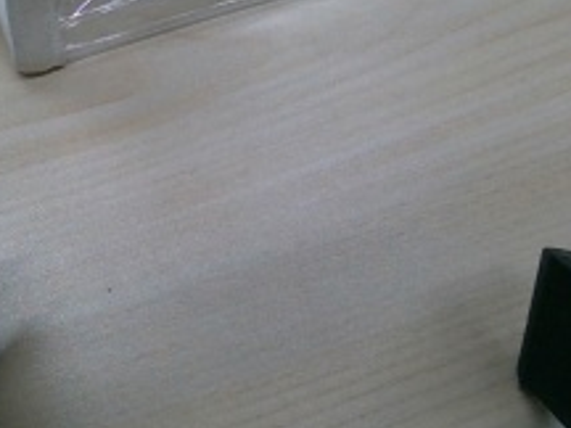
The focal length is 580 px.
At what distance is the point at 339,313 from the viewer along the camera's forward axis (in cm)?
10.7

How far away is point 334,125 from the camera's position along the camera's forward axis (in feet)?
0.419

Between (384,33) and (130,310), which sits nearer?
(130,310)

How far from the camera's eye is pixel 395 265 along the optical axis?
11.4 centimetres

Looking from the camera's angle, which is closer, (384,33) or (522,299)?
(522,299)

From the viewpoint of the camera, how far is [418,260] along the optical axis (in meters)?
0.115

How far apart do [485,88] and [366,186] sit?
0.039 m

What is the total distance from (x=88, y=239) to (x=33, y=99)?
1.49 inches

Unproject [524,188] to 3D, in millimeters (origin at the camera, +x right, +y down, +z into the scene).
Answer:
(48, -5, 126)

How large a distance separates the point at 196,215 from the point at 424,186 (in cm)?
4.7

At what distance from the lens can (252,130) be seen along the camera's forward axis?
12.5 centimetres

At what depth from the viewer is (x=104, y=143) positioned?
119 millimetres

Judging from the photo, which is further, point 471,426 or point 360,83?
point 360,83

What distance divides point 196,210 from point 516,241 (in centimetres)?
6.3

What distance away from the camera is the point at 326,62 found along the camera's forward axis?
0.136 metres

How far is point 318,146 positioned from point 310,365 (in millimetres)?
47

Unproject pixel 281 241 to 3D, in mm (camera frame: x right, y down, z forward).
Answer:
(-1, 6, 113)

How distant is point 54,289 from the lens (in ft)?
0.336

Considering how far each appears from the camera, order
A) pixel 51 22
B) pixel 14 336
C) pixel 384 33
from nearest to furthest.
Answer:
pixel 14 336 → pixel 51 22 → pixel 384 33

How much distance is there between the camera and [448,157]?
5.01 inches

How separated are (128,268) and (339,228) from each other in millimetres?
42

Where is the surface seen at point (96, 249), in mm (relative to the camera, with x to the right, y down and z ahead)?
(-37, 7, 107)

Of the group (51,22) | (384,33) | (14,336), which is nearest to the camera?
(14,336)
